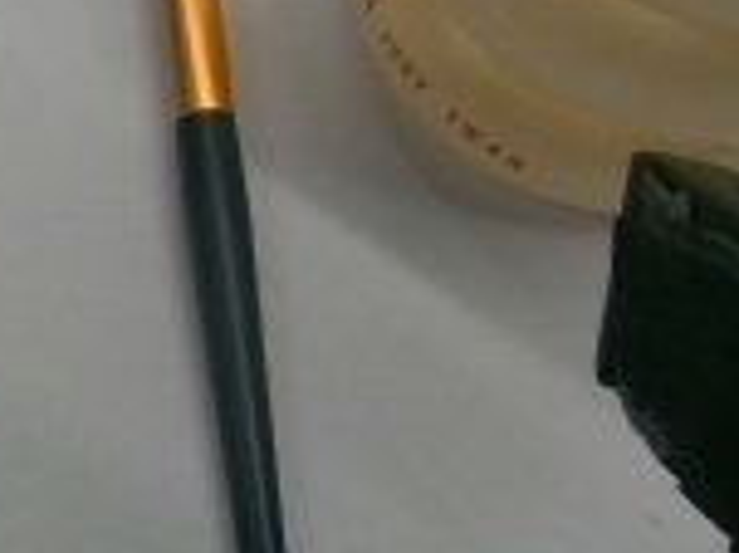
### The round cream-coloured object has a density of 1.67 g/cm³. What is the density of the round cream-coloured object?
Its density is 1.67 g/cm³.

### how far away is the point at (628,477) from the makeup brush seen at (217,217)
Reply in plain English.
It comes to 9.0 cm.

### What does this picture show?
It shows a slim, dark handle with a gold-coloured section lying on a pale surface, near a round cream-coloured object and a black piece at the right edge.

### Work out how far the point at (325,276) is from the camera's viewpoint. Reply in plain English.
About 21.7 cm from the camera.

### How far away does the makeup brush seen at (217,217) sit from the point where this was shot? Reply in plain English.
Somewhere near 20.6 cm.

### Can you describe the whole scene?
A pale grey-white surface fills most of the view, with a slim, dark, tapering handle with a gold section lying on the left. At the upper right is part of a round, cream-coloured object with small reddish-brown lettering along its edge. A dark, rough-edged piece, probably part of the gripper, comes in from the right, and a soft shadow falls across the surface.

